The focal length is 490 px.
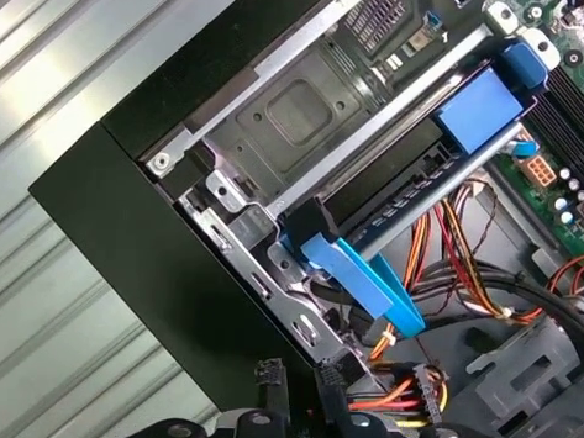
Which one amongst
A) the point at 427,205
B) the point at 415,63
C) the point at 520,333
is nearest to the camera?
the point at 427,205

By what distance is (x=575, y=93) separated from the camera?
329 millimetres

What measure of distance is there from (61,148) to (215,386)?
0.782ft

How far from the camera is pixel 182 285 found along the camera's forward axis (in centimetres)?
17.3

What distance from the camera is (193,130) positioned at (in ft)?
0.567

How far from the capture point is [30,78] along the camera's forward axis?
327 millimetres

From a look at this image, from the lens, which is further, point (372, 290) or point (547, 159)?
point (547, 159)

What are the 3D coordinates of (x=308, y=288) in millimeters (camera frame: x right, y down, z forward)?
(6, 27, 194)

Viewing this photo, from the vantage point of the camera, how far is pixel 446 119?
18.8 centimetres

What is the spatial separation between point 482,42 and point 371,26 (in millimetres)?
107

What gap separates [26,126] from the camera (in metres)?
0.332

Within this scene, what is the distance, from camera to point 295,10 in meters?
0.164

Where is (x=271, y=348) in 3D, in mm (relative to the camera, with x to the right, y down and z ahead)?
(-8, 46, 176)

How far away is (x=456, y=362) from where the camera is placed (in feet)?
1.184

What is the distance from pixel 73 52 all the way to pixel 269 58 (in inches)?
8.71

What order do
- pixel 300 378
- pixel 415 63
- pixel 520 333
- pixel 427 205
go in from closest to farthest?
pixel 300 378 → pixel 427 205 → pixel 415 63 → pixel 520 333

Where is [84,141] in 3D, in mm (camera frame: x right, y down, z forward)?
(-73, -27, 165)

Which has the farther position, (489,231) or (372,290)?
(489,231)

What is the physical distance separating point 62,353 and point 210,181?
245 millimetres

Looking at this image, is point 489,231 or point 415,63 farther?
point 489,231

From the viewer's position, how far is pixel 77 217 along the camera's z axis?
16.8 cm

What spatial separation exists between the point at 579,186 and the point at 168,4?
305 millimetres

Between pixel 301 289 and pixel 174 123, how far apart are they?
0.260 feet
